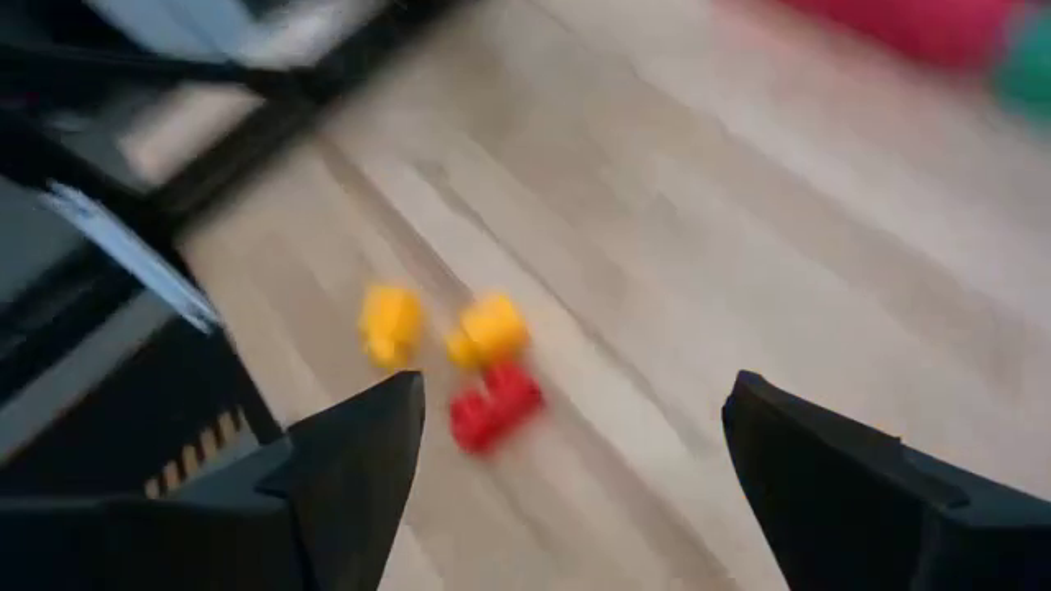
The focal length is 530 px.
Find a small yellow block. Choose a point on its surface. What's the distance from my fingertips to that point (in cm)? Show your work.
Where the fingertips would meet: pixel (578, 388), depth ≈ 10.9 cm
Small yellow block: pixel (391, 311), depth ≈ 39.3 cm
Forward = object depth - fingertip depth = 39.3 - 10.9 = 28.4 cm
Right of the fingertips ≈ -11.0 cm
Down from the fingertips ≈ -0.9 cm
Total distance = √(forward² + right² + down²) = √(28.4² + (-11.0)² + (-0.9)²) = 30.5 cm
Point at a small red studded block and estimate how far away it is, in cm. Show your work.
Position in the image: (483, 416)
Edges: (453, 437), (528, 376)
Apparent span = √((528 - 453)² + (437 - 376)²) = 97 px
True span ≈ 6.4 cm
Depth = focal length × true span / apparent span = 530 × 6.4 / 97 = 35.0 cm
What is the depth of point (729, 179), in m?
0.396
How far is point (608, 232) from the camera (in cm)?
40.4
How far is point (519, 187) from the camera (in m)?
0.437
